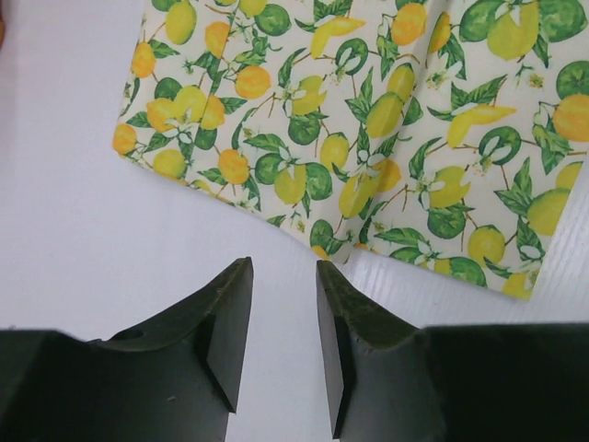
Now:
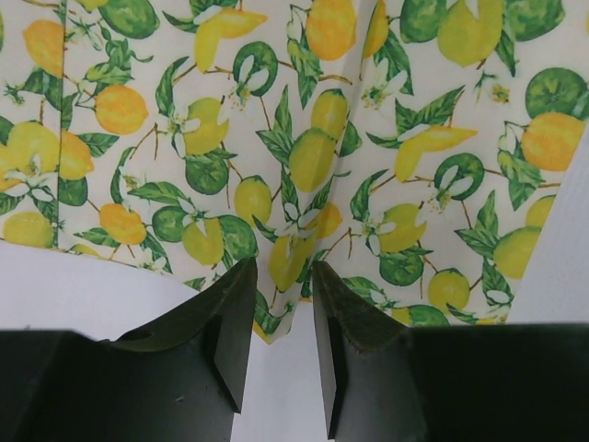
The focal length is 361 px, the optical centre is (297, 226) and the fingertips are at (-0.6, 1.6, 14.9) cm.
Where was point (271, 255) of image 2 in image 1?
[341, 192]
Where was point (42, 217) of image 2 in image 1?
[181, 155]
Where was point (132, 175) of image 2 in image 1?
[250, 128]
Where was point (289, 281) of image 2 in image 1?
[354, 211]
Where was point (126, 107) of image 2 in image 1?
[256, 80]
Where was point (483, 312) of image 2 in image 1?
[517, 267]
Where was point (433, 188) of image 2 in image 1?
[478, 154]
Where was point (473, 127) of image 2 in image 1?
[513, 106]
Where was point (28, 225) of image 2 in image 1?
[170, 159]
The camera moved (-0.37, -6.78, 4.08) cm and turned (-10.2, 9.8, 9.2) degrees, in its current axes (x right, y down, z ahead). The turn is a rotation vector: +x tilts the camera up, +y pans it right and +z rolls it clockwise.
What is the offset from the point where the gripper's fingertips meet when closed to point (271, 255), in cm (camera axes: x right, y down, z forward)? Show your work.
Match in image 1: (341, 192)
Lens distortion: small
With the camera's turn undone = (341, 192) rotated by (10.2, -9.8, -9.2) degrees = (268, 124)
Shift in y = 124 - 255 = -131 px
Pixels from centre = 124 - 226 = -102 px
Depth = (focal length * move down - pixels from centre * move ahead) / shift = (361 * (-6.78) - (-102) * 4.08) / (-131) = (-2447.58 - (-416.16)) / (-131) = -2031.42 / (-131) = 15.5 cm
Right of the camera = (x - centre x) * depth / focal length = (271 - 297) * 15.5 / 361 = -1.1 cm
Down from the camera = (y - centre y) * depth / focal length = (255 - 226) * 15.5 / 361 = 1.2 cm
Offset = (right, down, depth) - fingertips = (-1.1, 1.2, 15.5) - (-0.6, 1.6, 14.9) = (-0.5, -0.4, 0.6) cm
Between the fingers? maybe
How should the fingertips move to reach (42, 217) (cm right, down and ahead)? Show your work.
Match in image 1: (181, 155)
Lens distortion: small
With the camera's turn undone = (181, 155) rotated by (10.2, -9.8, -9.2) degrees = (83, 104)
Shift in y = 104 - 217 = -113 px
Pixels from centre = 104 - 226 = -122 px
Depth = (focal length * move down - pixels from centre * move ahead) / shift = (361 * (-6.78) - (-122) * 4.08) / (-113) = (-2447.58 - (-497.76)) / (-113) = -1949.82 / (-113) = 17.3 cm
Right of the camera ~ -12.4 cm
Down from the camera ~ -0.4 cm
Offset = (right, down, depth) - fingertips = (-12.4, -0.4, 17.3) - (-0.6, 1.6, 14.9) = (-11.8, -2.0, 2.4) cm
Between the fingers? no
